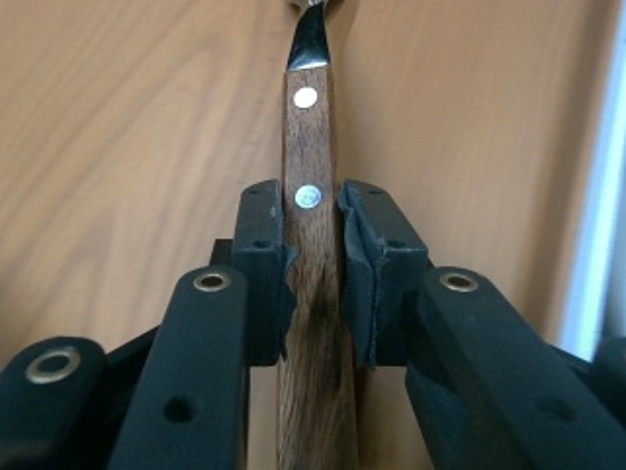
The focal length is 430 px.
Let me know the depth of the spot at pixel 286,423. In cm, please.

8.5 centimeters

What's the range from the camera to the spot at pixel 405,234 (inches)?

3.3 inches

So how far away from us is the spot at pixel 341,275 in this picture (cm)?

9.7 centimeters

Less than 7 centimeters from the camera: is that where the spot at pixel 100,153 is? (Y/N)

N

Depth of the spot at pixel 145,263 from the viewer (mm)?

123 millimeters

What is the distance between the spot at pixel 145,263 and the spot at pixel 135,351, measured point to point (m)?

0.058 meters

